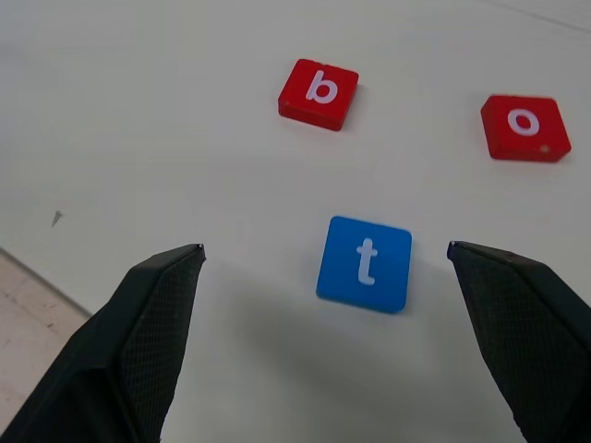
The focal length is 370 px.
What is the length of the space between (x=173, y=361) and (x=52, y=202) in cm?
11.2

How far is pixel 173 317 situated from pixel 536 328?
0.238 feet

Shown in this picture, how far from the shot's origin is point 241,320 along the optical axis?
0.399 feet

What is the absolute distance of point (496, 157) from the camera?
6.21 inches

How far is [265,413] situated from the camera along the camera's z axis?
10.8 centimetres

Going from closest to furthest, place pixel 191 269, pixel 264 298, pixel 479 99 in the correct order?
pixel 191 269 → pixel 264 298 → pixel 479 99

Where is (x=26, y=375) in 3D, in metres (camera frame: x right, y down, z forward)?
(-0.093, 0.055, 0.126)

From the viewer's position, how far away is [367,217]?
0.145m

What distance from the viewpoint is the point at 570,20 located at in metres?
0.210

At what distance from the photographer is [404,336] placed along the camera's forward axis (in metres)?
0.123

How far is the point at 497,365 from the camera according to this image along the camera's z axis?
0.079m

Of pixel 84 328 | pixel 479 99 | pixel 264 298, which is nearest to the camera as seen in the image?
pixel 84 328

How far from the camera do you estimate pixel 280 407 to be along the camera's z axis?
109 mm

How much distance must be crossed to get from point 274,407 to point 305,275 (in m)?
0.045

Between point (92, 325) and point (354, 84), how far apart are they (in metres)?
0.148

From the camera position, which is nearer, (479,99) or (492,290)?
(492,290)

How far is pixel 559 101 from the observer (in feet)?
0.584

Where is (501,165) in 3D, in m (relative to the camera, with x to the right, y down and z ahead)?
(0.093, -0.024, 0.158)

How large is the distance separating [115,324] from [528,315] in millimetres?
77

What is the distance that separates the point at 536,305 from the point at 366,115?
0.401 feet

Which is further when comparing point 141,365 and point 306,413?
point 306,413

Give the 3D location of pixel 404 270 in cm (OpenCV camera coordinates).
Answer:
(4.0, 1.8, 12.7)

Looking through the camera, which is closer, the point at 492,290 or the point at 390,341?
the point at 492,290
